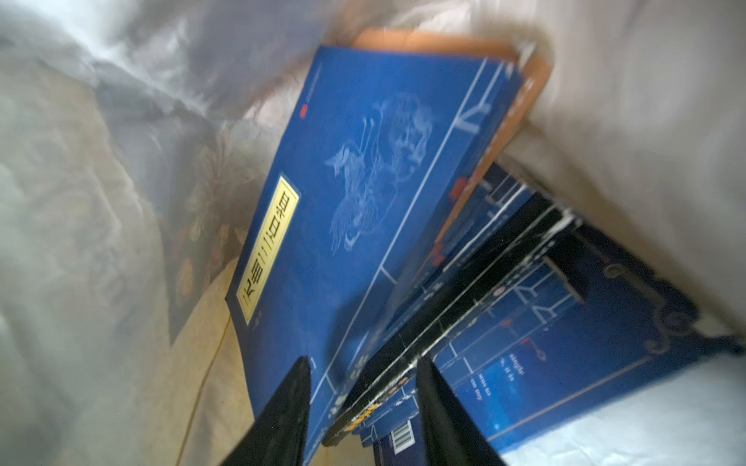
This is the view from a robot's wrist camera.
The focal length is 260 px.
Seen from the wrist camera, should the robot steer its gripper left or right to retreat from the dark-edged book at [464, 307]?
Left
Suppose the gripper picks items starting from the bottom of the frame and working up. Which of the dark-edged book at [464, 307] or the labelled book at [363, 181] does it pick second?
The labelled book
